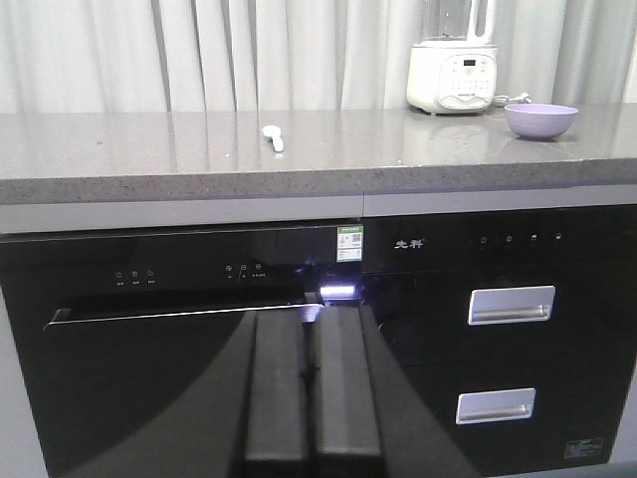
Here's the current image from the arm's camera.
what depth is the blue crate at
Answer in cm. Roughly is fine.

I'd need a view that shows the blue crate, and this one doesn't.

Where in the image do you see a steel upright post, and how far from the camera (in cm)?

No steel upright post in view, so I can't say.

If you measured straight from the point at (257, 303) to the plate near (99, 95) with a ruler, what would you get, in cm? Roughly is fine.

I don't see any plate in this image.

Report the depth value at the point at (226, 69). Answer in cm. Roughly is fine.

Looks like 133 centimeters.

Point to the bowl.

(540, 120)

